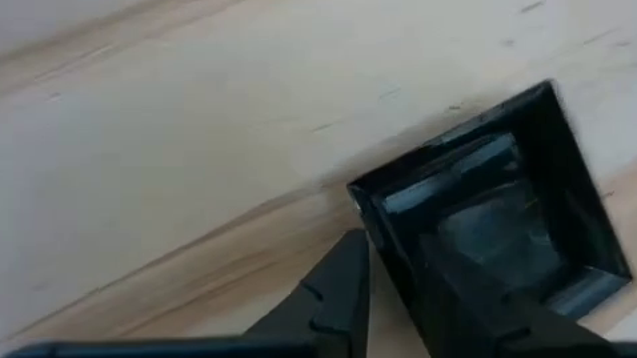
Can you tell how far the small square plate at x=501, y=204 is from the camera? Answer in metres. Roughly 0.114 metres
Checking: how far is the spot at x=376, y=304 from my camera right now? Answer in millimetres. Roughly 113 millimetres
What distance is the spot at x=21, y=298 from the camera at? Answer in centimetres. Roughly 9.8 centimetres
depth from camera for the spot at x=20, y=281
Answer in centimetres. Roughly 9.8 centimetres
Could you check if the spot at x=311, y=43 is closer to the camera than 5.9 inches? Yes
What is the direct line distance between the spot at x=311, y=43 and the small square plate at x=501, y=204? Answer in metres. Roughly 0.067 metres
